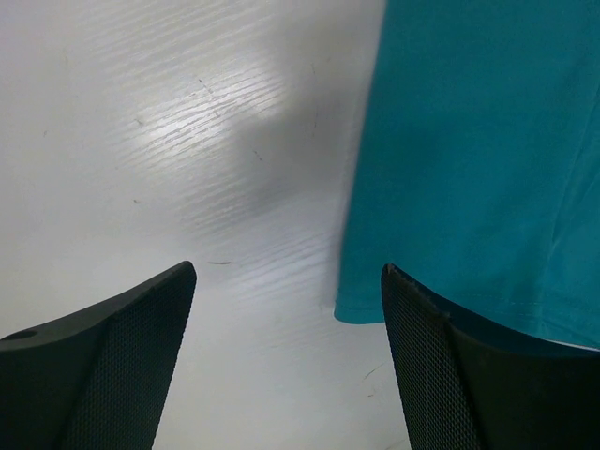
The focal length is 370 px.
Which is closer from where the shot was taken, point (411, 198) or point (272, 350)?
point (411, 198)

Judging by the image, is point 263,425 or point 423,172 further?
point 263,425

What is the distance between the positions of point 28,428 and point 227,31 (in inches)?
6.61

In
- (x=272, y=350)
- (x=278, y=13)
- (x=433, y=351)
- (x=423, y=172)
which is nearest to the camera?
(x=433, y=351)

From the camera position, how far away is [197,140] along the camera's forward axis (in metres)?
0.191

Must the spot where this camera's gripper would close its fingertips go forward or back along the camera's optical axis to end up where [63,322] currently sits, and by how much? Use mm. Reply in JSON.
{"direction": "back", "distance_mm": 63}

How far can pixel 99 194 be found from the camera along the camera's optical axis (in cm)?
20.1

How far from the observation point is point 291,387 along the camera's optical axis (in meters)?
0.253

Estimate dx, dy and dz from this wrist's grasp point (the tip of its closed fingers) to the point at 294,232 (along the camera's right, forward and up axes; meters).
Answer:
(0.003, 0.061, 0.014)

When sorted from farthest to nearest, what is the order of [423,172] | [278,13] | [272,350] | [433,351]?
[272,350], [423,172], [278,13], [433,351]

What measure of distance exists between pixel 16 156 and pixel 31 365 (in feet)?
0.593

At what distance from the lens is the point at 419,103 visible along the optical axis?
0.598ft

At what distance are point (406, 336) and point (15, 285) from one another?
23.4 cm

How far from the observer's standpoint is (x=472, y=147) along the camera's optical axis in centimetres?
19.0

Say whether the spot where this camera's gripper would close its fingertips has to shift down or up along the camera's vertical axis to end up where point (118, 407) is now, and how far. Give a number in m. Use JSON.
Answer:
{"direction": "down", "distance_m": 0.027}

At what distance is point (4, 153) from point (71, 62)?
6.3 cm

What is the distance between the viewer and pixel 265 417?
26.3 cm

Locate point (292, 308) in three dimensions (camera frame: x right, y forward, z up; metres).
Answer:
(-0.005, 0.229, -0.050)

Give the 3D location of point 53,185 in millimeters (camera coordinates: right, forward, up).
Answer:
(-134, 199, 24)

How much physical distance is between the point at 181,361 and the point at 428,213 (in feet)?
0.601

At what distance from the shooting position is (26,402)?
0.060 m

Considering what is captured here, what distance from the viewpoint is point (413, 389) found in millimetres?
105

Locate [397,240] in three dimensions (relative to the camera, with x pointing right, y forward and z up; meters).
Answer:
(0.055, 0.210, -0.007)

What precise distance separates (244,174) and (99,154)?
7.7 cm

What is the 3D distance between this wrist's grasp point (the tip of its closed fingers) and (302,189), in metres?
0.064

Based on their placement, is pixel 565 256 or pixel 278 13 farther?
pixel 565 256

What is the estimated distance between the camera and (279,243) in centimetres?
21.2
